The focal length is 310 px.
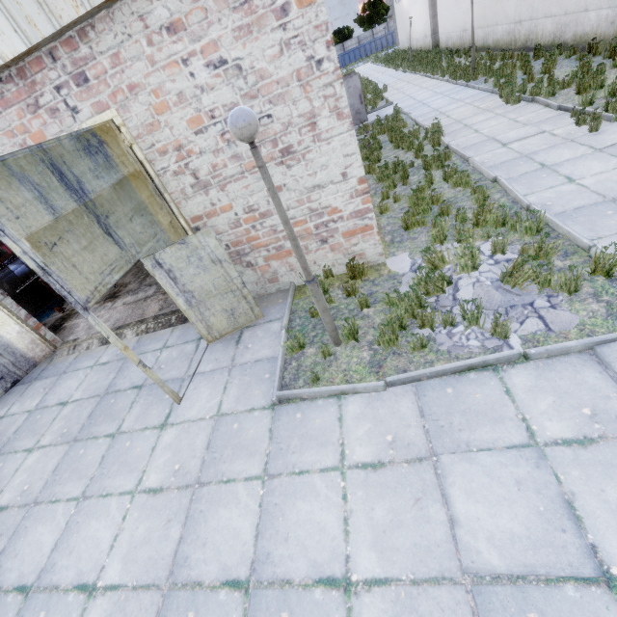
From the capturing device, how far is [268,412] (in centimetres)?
454

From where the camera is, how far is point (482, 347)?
4098 mm

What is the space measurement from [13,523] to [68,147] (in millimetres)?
5570

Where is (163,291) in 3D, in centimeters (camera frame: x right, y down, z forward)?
(-421, -49, 896)

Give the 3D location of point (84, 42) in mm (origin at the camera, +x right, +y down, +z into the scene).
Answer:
(-3145, -3726, 4328)

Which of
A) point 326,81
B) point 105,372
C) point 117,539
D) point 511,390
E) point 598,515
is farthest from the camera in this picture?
point 105,372

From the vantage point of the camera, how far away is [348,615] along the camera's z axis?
8.64 ft

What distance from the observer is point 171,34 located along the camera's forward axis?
4234mm

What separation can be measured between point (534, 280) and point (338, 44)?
7669 centimetres

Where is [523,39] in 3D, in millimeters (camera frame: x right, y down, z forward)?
(11159, -13955, 15977)

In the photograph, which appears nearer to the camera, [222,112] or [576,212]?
[222,112]

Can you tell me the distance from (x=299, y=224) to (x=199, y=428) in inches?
156

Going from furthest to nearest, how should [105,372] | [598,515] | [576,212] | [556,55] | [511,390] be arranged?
[556,55], [105,372], [576,212], [511,390], [598,515]

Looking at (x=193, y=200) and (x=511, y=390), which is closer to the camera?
(x=511, y=390)

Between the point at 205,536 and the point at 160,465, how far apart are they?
4.66 feet

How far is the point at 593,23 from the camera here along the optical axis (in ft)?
38.5

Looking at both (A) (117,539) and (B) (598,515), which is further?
(A) (117,539)

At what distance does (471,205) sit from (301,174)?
4.00 meters

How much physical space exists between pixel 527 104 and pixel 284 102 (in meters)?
10.1

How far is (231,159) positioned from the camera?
5.23 metres

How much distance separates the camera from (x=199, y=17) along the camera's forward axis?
4.12 metres

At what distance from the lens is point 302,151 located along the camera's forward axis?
511cm

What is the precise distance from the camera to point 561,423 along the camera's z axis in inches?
123
